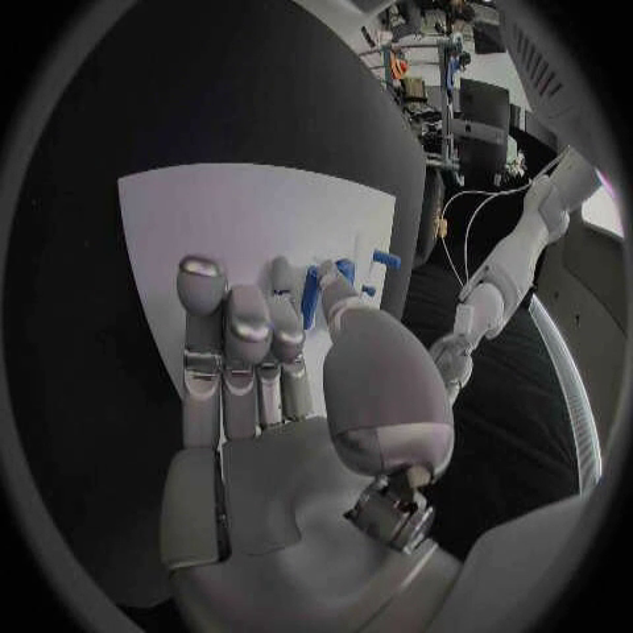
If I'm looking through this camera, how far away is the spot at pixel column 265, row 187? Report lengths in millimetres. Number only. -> 113
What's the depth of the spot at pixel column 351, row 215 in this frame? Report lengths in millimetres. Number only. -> 202
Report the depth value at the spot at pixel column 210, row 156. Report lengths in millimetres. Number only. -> 79
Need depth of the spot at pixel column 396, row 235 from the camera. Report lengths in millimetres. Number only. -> 371
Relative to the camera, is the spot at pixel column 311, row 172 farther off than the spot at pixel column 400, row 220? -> No.
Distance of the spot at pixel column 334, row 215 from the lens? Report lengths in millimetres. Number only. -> 178
